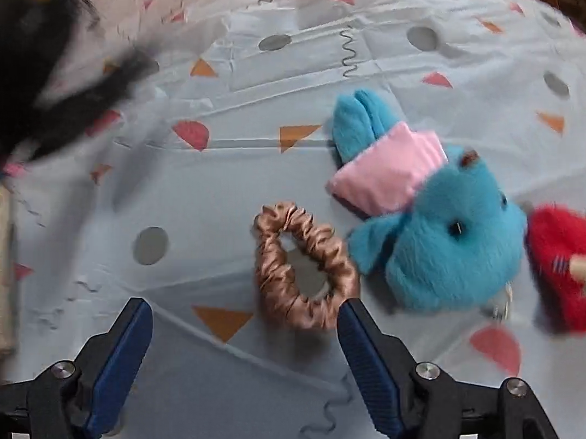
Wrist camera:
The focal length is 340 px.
Measuring horizontal pixel position from the image's left edge, is the pink plush at (383,182) nearer to that edge than the brown scrunchie?
No
Of the brown scrunchie and the blue plush at (447,253), how many sit further right in the photo than the blue plush at (447,253): none or one?
None
If the photo were a map with north at the top, would the brown scrunchie be south of the pink plush at (383,182)?
Yes
After mirroring the image top-to-bottom, which would appear higher, the brown scrunchie or the pink plush at (383,182)?
The brown scrunchie
